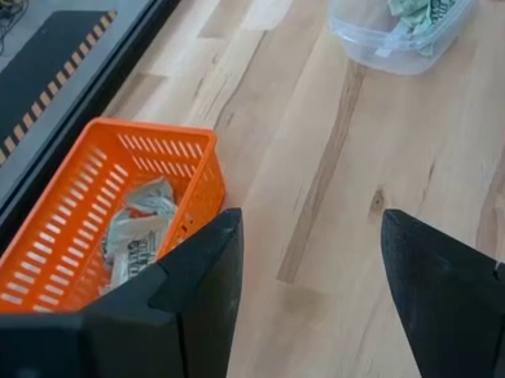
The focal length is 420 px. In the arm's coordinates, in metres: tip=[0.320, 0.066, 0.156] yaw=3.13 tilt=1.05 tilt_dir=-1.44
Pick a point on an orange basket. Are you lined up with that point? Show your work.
Orange basket: at (92, 222)
Where the gripper would land if lowered straight down: (364, 364)
Gap right in the picture: about -0.185 m
Gap up in the picture: about 0.102 m
Picture right, in the arm's axes = (cos(yaw), sin(yaw)) = (cos(3.13), sin(3.13)) = (-1.000, 0.012)
Picture up, in the arm's axes = (-sin(yaw), cos(yaw)) = (-0.012, -1.000)
Move = gap right * picture right + gap up * picture up = -0.185 * (-1.000, 0.012) + 0.102 * (-0.012, -1.000) = (0.184, -0.104) m
Goal = tip + move = (0.320, 0.066) + (0.184, -0.104) = (0.504, -0.038) m
Distance to move = sqrt(0.184^2 + (-0.104)^2) = 0.211 m
Lined up (within 0.02 m)? 0.211 >= 0.02, so no
